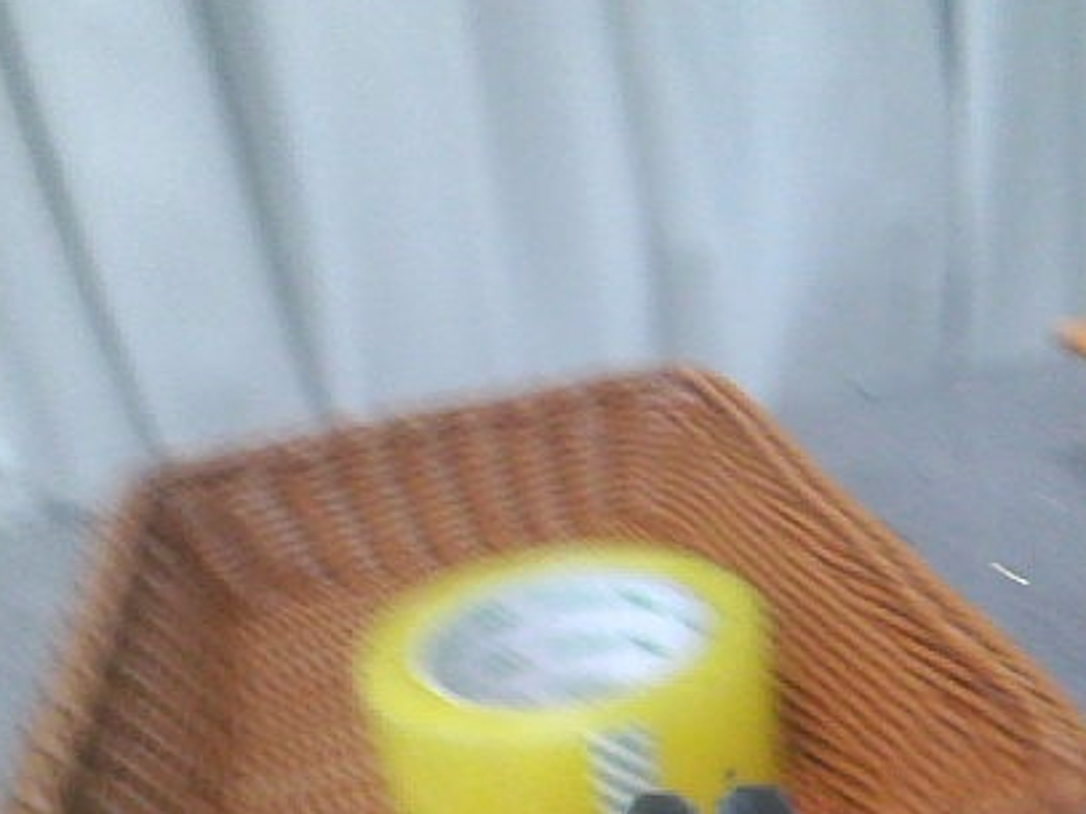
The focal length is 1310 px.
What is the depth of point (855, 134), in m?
0.648
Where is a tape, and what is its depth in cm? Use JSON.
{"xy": [494, 721], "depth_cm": 32.6}
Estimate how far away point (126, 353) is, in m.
0.630
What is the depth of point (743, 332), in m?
0.709
